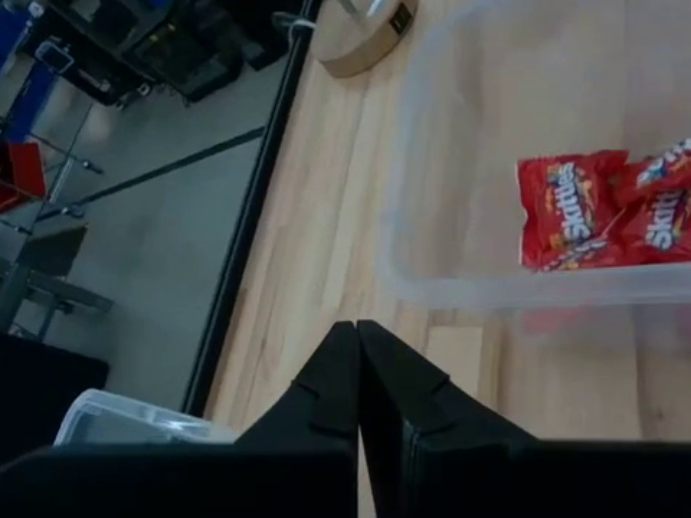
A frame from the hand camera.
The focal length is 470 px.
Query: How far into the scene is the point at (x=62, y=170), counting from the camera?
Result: 371.2 centimetres
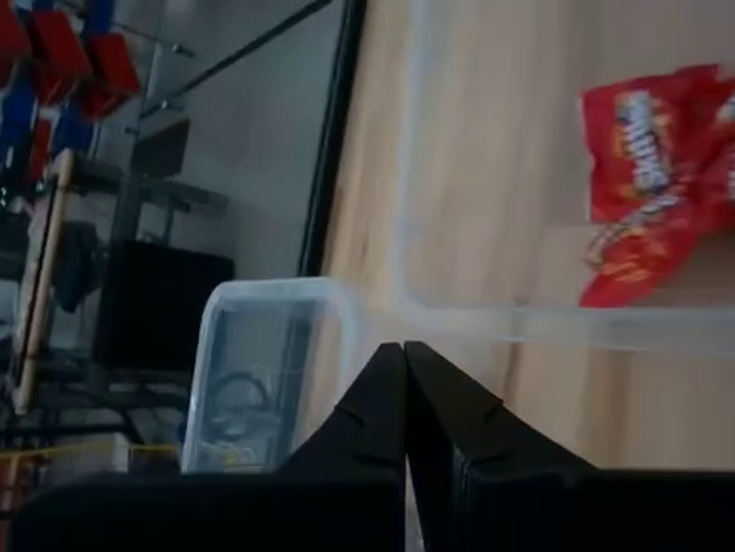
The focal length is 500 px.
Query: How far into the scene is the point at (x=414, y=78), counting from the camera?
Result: 46.7 centimetres
